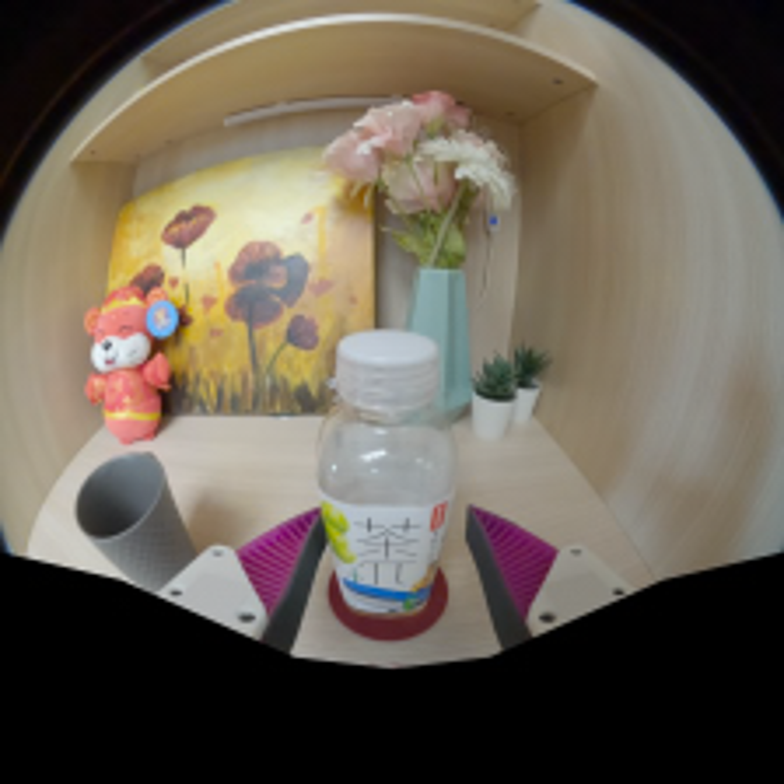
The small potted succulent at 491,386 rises 9.0 cm from the table.
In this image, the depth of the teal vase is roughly 33.0 cm.
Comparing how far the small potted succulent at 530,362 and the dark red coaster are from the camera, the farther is the small potted succulent.
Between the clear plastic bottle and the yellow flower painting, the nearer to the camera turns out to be the clear plastic bottle.
